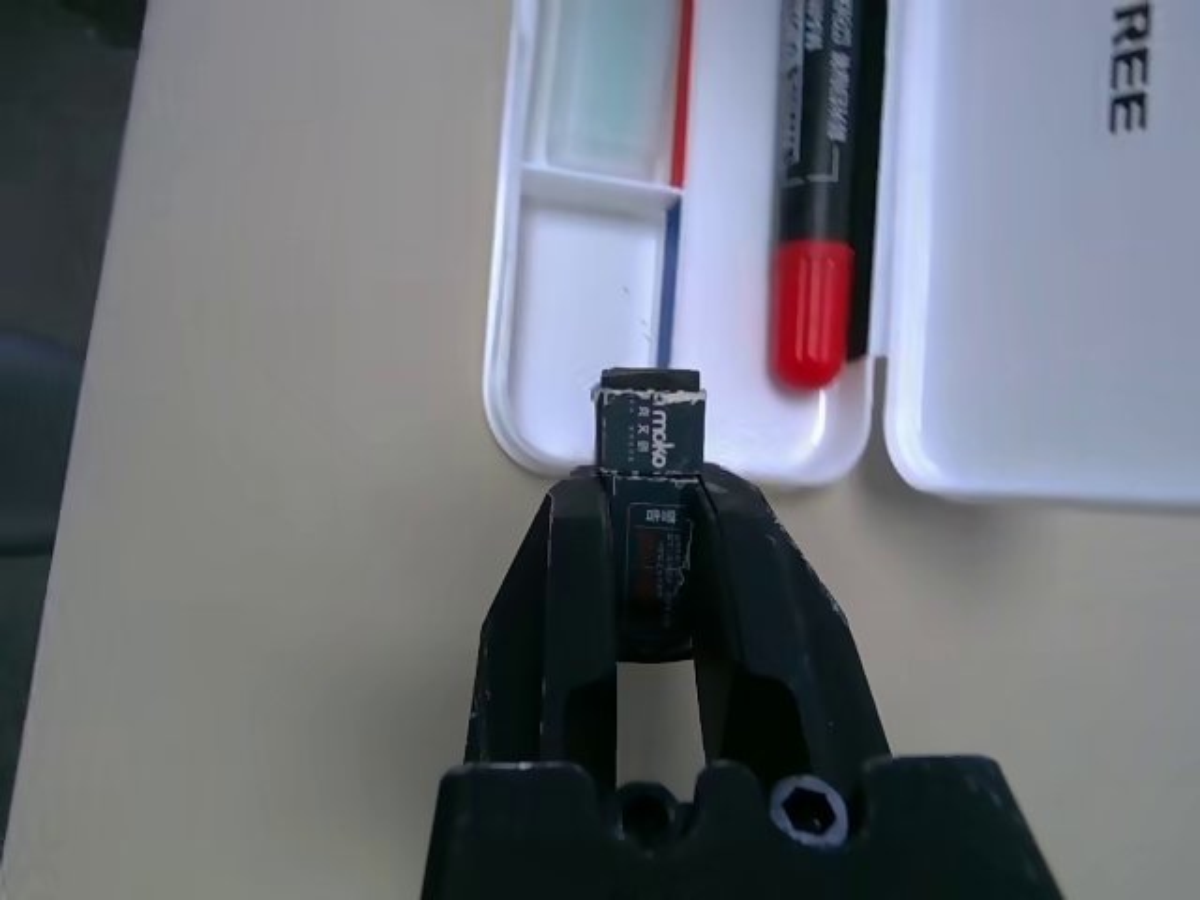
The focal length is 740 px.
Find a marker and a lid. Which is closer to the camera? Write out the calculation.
Marker: pixel (818, 55), depth ≈ 17.0 cm
Lid: pixel (1035, 276), depth ≈ 14.8 cm
Compare the depths: 14.8 < 17.0
Closer to the camera: lid
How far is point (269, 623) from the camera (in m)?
0.154
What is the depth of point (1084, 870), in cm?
19.5
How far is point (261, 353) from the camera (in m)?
0.155
